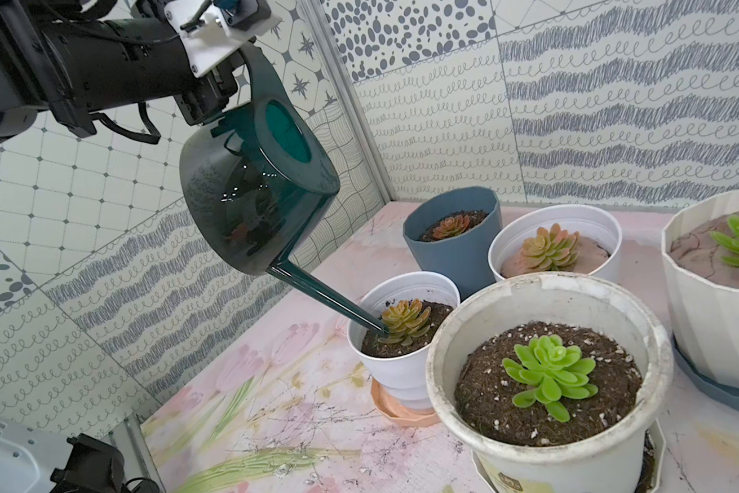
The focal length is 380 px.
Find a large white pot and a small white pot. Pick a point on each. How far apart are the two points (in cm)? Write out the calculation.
Large white pot: at (540, 479), depth ~ 25.7 cm
Small white pot: at (401, 371), depth ~ 38.0 cm
Difference across the image ~ 10.2 cm
Depth difference = 38.0 - 25.7 = 12.3 cm
Straight-line distance = sqrt(difference across the image**2 + depth difference**2) = sqrt(10.2**2 + 12.3**2) = 16.0 cm
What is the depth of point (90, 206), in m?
0.61
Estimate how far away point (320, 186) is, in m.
0.37
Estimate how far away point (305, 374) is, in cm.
60.0
